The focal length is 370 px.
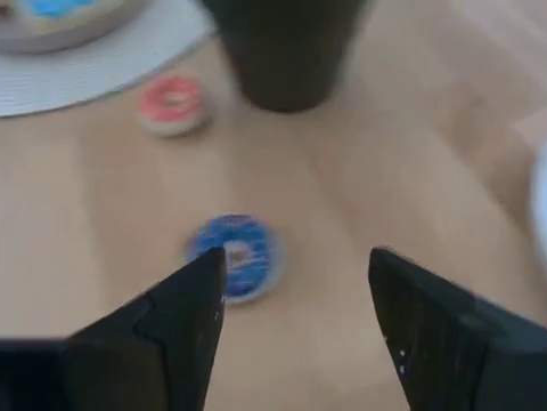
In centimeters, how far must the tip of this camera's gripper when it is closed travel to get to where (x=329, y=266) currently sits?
10.8

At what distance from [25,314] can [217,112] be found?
18.3 centimetres

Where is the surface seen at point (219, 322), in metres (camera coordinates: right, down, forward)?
(-0.014, 0.030, 0.094)

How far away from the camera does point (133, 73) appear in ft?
1.016

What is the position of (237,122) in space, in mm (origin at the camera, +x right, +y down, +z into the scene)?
(-27, -62, 277)

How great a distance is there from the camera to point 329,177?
0.245 metres

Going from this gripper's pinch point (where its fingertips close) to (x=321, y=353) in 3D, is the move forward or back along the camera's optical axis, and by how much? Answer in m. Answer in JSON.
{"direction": "forward", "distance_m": 0.081}

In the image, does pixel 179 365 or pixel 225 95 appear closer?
pixel 179 365

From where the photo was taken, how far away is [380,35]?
12.50 inches

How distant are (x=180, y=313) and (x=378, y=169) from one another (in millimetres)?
204

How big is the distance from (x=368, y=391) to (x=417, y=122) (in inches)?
7.14

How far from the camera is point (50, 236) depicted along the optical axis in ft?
0.768

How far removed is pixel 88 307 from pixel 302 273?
0.124 metres

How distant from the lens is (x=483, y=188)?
0.234 m

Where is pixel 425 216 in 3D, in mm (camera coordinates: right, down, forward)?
(93, 7, 226)

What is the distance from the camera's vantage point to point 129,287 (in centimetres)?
21.4

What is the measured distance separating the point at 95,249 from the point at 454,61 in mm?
301

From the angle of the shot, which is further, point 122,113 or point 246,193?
point 122,113

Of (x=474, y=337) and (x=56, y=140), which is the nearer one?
(x=474, y=337)

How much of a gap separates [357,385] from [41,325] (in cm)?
17.4

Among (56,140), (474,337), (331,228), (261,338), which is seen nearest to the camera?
(474,337)

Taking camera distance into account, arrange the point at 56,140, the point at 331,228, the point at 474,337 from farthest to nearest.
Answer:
the point at 56,140 > the point at 331,228 > the point at 474,337

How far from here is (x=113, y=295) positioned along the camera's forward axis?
212 millimetres

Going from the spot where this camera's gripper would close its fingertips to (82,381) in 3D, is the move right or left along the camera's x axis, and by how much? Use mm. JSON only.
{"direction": "left", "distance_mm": 28}

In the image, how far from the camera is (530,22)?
12.36 inches

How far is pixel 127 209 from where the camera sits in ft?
0.795

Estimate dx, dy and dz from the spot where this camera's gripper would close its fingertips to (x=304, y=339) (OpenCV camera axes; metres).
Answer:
(0.007, 0.052, 0.085)
